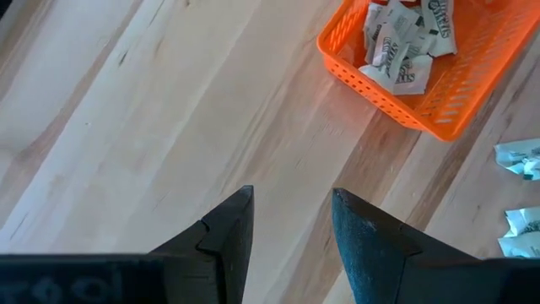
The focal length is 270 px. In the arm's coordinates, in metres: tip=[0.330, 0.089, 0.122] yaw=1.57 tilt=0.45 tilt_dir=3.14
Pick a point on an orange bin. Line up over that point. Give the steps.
Orange bin: pixel (495, 24)
Spot straight below the gripper: (284, 191)
Error right in the picture ≈ 0.174 m
Error up in the picture ≈ 0.135 m
Picture right, in the arm's axes = (cos(yaw), sin(yaw)) = (cos(1.57), sin(1.57)) = (0.001, 1.000)
Picture up, in the arm's axes = (-sin(yaw), cos(yaw)) = (-1.000, 0.001)
Move = error right × picture right + error up × picture up = 0.174 × (0.001, 1.000) + 0.135 × (-1.000, 0.001) = (-0.135, 0.174) m
Target = tip + move = (0.330, 0.089) + (-0.135, 0.174) = (0.195, 0.263) m
Length of the move = √((-0.135)² + 0.174²) = 0.220 m
Lined up before moving (within 0.02 m)? 0.220 ≥ 0.02, so no
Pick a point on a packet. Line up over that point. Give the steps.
Packet: pixel (440, 21)
Spot straight below the gripper: (284, 191)
Error right in the picture ≈ 0.131 m
Error up in the picture ≈ 0.140 m
Picture right, in the arm's axes = (cos(yaw), sin(yaw)) = (cos(1.57), sin(1.57)) = (0.001, 1.000)
Picture up, in the arm's axes = (-sin(yaw), cos(yaw)) = (-1.000, 0.001)
Move = error right × picture right + error up × picture up = 0.131 × (0.001, 1.000) + 0.140 × (-1.000, 0.001) = (-0.140, 0.131) m
Target = tip + move = (0.330, 0.089) + (-0.140, 0.131) = (0.190, 0.220) m
Length of the move = √((-0.140)² + 0.131²) = 0.192 m
Lined up before moving (within 0.02 m)? 0.192 ≥ 0.02, so no
